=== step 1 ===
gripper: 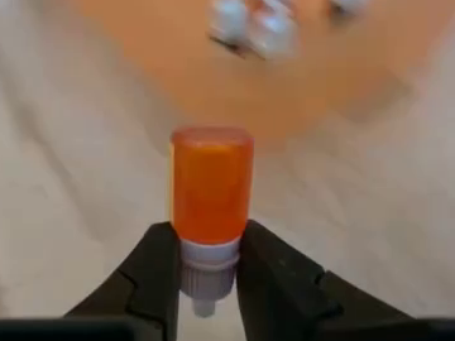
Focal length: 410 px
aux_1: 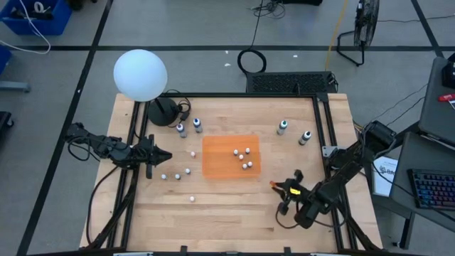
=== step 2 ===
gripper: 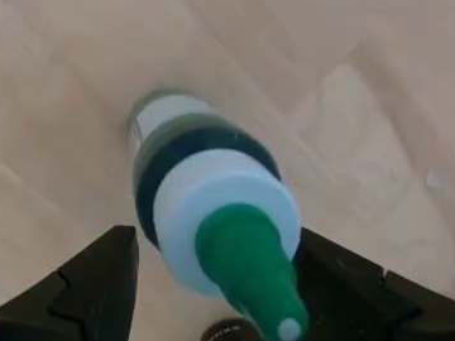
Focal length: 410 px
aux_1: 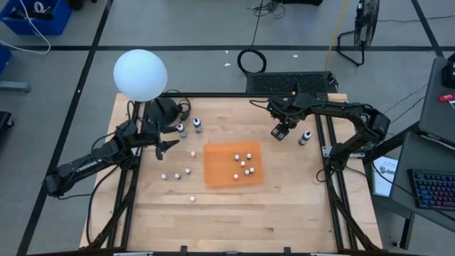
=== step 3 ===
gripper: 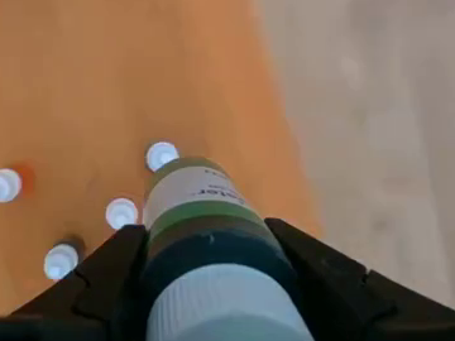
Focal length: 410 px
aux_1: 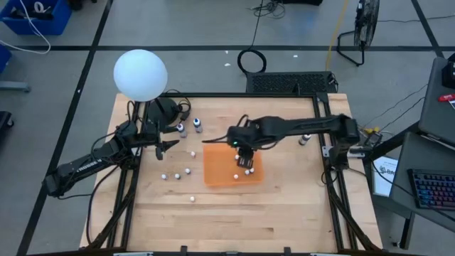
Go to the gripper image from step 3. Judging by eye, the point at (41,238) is 24.3 centimeters from the camera.
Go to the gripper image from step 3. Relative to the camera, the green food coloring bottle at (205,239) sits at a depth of 7.6 centimeters.
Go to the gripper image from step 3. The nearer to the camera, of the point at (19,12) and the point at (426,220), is the point at (19,12).
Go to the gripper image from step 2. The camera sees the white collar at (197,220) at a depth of 7.8 centimeters.
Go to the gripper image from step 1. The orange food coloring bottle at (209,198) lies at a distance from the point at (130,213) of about 10.9 centimeters.
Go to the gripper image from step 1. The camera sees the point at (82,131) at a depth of 21.9 centimeters.
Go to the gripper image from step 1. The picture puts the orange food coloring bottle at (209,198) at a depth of 9.1 centimeters.
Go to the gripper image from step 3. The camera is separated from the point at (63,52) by 24.2 centimeters.
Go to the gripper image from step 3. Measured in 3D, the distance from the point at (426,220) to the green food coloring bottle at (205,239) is 26.6 centimeters.
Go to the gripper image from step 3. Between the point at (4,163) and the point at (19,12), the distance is 9.3 centimeters.
